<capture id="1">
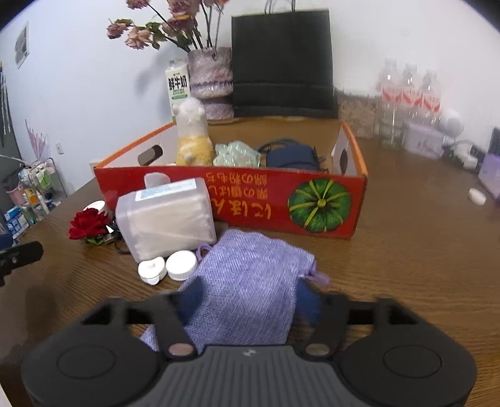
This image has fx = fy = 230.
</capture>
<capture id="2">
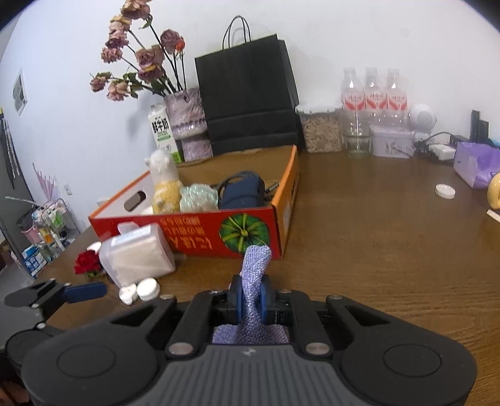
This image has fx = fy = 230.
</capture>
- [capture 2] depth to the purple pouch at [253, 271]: 12 cm.
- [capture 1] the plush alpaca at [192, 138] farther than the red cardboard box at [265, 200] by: 12 cm.
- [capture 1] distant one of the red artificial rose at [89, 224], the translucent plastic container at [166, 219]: The red artificial rose.
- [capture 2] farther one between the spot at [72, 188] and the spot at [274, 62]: The spot at [72, 188].
